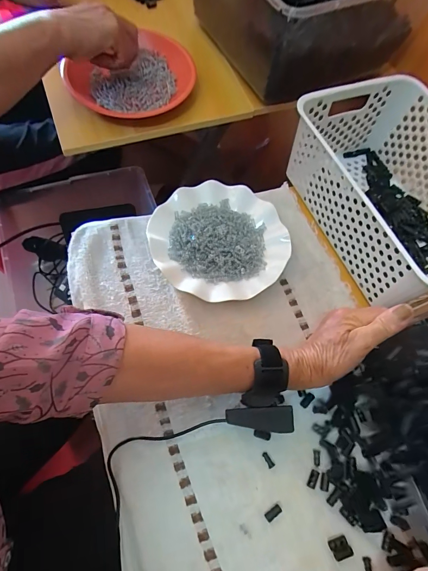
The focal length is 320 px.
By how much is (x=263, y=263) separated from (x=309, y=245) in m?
0.08

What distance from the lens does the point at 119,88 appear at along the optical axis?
0.52 metres

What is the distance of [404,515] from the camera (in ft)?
1.07

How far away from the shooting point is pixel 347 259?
17.78 inches

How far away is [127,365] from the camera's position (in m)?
0.28

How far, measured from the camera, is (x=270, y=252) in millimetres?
451

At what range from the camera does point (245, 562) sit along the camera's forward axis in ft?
0.98

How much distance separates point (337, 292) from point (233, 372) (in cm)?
21.7

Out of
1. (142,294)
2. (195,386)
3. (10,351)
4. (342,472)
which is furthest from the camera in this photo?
(142,294)

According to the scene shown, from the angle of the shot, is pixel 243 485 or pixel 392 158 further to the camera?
pixel 392 158

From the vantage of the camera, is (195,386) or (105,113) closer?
(195,386)

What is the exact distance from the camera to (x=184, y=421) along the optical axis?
1.160ft

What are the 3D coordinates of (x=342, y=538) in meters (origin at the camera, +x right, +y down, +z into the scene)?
(0.132, 0.259, 0.312)

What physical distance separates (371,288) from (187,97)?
386mm

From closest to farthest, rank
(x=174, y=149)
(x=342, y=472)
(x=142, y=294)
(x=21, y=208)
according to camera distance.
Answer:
1. (x=342, y=472)
2. (x=142, y=294)
3. (x=21, y=208)
4. (x=174, y=149)

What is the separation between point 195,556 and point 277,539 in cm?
8.3

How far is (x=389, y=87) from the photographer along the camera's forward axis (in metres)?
0.49

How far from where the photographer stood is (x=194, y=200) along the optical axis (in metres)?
0.47

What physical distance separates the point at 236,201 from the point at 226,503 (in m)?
0.39

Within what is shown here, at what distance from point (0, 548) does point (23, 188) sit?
1.973 ft

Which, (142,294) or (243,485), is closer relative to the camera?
(243,485)

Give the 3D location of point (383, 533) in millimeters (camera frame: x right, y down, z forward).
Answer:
(177, 259, 319)

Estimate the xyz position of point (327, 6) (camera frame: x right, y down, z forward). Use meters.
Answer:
(0.134, -0.328, 0.410)
